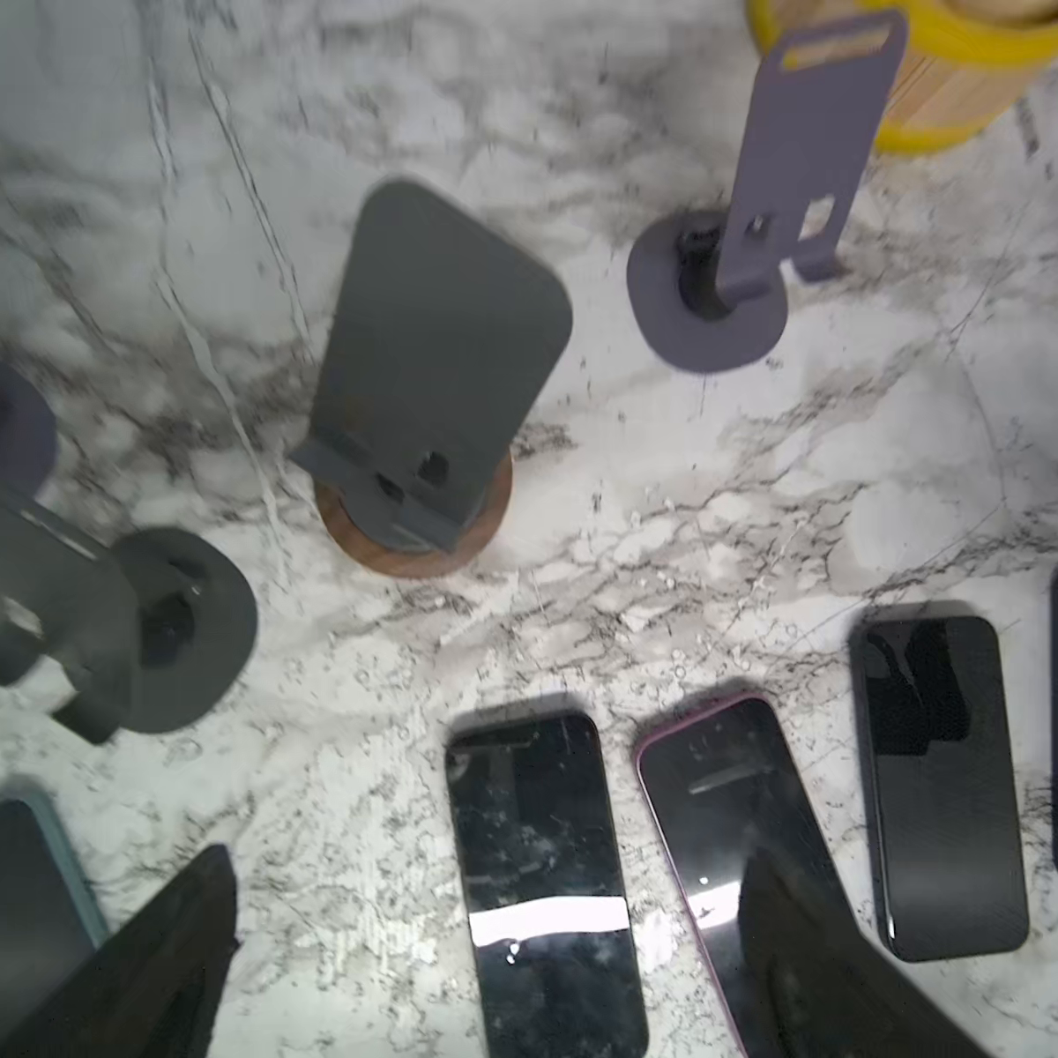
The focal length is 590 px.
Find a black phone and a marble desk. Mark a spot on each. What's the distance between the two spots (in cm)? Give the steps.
Black phone: at (530, 798), depth ~ 26.1 cm
Marble desk: at (893, 414), depth ~ 29.9 cm
Offset across the image ~ 24.9 cm
Depth offset = 29.9 - 26.1 = 3.8 cm
Total distance = sqrt(offset across the image**2 + depth offset**2) = sqrt(24.9**2 + 3.8**2) = 25.2 cm
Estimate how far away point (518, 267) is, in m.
0.153
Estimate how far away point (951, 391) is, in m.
0.303
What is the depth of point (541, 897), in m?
0.261
